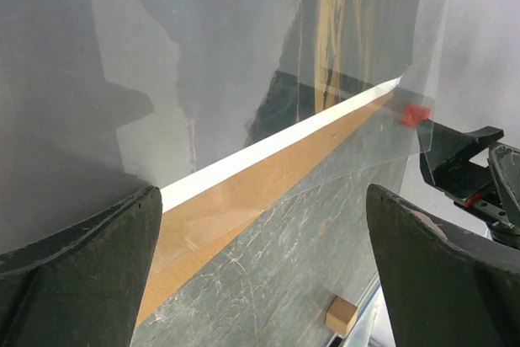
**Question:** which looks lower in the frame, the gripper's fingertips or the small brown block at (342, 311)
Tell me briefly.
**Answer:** The small brown block at (342, 311) is lower in the frame.

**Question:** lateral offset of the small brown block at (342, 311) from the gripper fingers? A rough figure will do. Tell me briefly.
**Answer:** 4 in to the right, more or less.

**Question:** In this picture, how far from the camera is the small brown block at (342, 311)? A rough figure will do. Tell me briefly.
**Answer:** Approximately 18 in.

